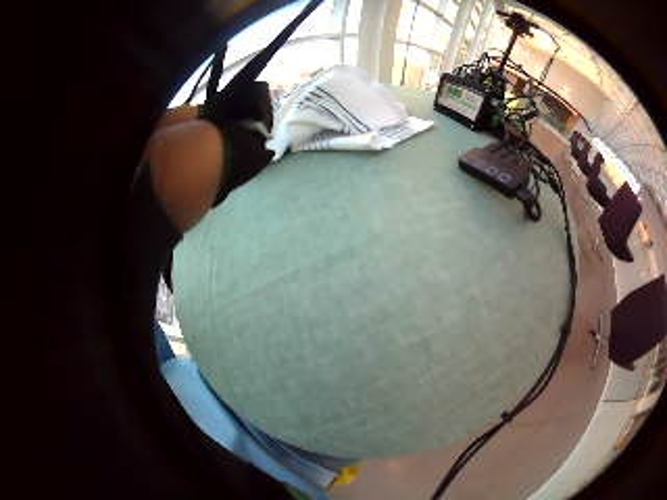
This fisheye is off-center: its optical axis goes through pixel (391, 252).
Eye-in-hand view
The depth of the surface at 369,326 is 4.8in.
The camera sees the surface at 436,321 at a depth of 4.8in.
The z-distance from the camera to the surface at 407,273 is 5.4in.
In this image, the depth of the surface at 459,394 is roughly 3.7in.
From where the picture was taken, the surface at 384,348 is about 4.6in away.
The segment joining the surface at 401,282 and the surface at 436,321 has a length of 1.7in.
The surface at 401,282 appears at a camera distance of 5.3in.
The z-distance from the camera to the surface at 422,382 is 4.1in.
